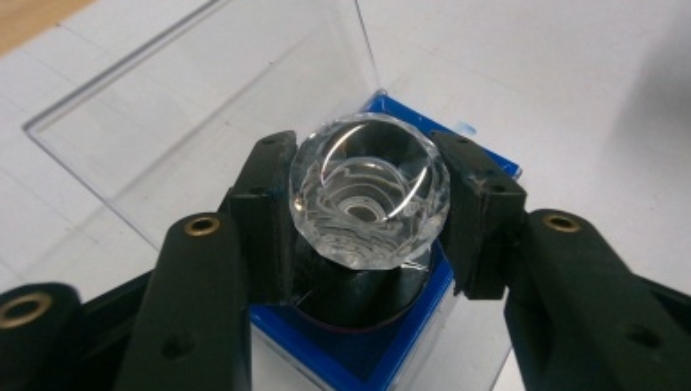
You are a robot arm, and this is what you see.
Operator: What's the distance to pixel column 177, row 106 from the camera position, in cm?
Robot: 22.5 centimeters
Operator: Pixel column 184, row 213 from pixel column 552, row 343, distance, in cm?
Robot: 17.1 centimeters
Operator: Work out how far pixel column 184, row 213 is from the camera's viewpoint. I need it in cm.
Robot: 19.1 centimeters
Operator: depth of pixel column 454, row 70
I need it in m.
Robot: 0.246 meters
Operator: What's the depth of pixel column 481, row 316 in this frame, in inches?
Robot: 6.7 inches
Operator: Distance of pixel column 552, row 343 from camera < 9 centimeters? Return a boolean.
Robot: true
